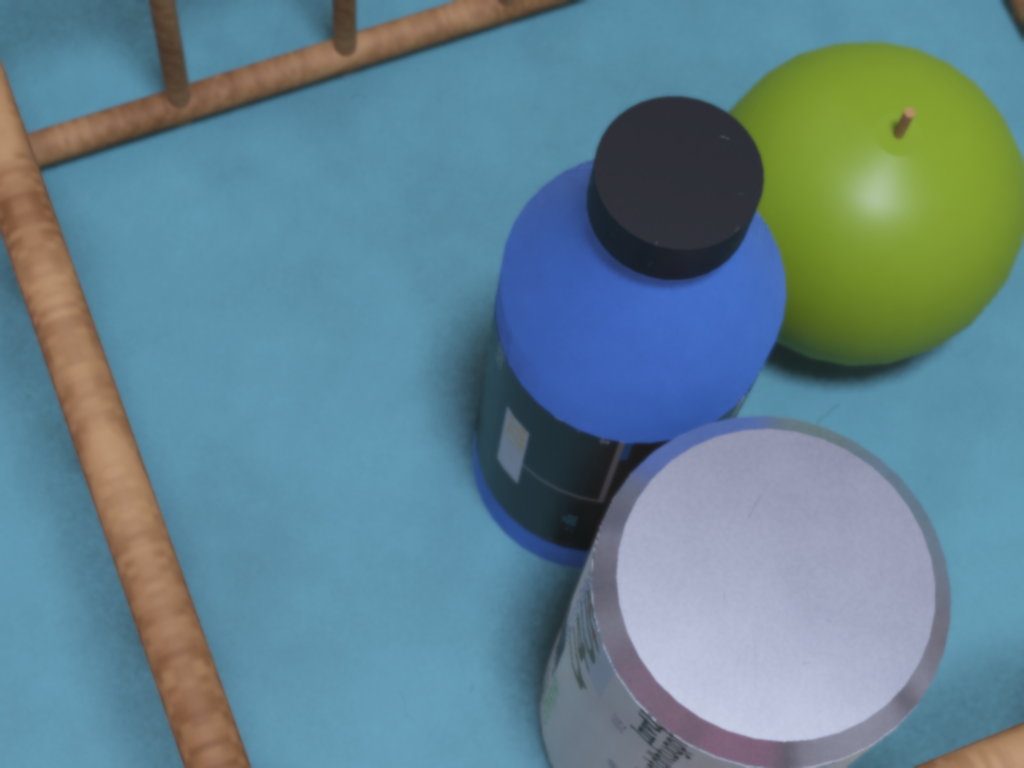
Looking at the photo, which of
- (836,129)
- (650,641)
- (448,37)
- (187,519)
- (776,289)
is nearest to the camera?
(650,641)

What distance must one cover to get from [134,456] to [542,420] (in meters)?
0.117

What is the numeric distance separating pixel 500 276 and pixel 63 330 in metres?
0.107

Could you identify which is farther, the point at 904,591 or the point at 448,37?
the point at 448,37

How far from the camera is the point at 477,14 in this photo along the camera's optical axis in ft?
1.729

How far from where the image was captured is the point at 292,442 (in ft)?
1.613

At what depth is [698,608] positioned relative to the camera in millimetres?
357

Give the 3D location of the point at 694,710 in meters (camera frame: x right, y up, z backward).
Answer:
(0.032, -0.057, -0.351)

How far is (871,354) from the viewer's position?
0.473 m

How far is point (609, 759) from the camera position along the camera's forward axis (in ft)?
1.322

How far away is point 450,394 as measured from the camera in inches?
19.65

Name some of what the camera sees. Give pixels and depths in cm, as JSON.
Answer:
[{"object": "bottle", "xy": [623, 319], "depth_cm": 36.8}]

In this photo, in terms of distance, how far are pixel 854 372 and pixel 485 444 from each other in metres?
0.107

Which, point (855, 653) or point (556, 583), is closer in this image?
point (855, 653)

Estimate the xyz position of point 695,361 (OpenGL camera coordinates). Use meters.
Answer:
(0.034, 0.004, -0.376)

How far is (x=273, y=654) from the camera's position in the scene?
47.3 cm

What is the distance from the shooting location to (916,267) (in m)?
0.452

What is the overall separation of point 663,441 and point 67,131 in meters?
0.193
